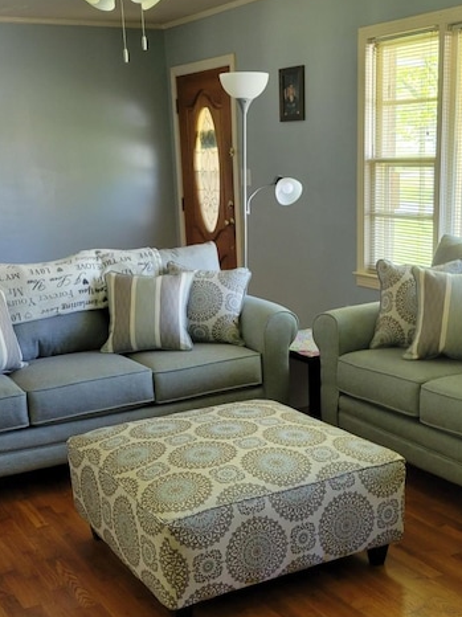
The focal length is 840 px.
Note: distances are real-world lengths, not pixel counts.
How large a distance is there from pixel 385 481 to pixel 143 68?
210 inches

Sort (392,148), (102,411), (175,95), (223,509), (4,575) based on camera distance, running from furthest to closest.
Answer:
(175,95) → (392,148) → (102,411) → (4,575) → (223,509)

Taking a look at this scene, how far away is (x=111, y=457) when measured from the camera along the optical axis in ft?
9.25

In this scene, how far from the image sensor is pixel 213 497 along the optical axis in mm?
2470

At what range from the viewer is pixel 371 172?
514 cm

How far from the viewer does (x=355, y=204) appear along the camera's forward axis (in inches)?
208

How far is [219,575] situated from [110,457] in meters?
0.60

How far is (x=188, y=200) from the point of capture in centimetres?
731

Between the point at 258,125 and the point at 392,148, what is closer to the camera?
the point at 392,148

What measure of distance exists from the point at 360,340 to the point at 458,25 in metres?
1.74

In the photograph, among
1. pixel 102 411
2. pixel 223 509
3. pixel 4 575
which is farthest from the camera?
pixel 102 411

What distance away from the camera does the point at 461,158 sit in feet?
14.9

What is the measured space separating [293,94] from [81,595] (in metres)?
3.88

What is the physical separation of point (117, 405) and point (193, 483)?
1.27 meters

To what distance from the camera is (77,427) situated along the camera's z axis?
369 centimetres

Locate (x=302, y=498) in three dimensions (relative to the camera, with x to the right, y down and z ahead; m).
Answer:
(0.22, 0.58, 2.55)

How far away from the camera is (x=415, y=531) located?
10.2 ft

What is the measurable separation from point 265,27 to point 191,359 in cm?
292

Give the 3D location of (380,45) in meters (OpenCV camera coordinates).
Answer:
(0.86, -1.49, 4.99)

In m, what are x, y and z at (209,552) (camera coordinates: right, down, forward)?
(-0.06, 0.72, 2.42)

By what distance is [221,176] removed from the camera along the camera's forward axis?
6788 millimetres

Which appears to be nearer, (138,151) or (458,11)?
(458,11)

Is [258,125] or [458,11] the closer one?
[458,11]
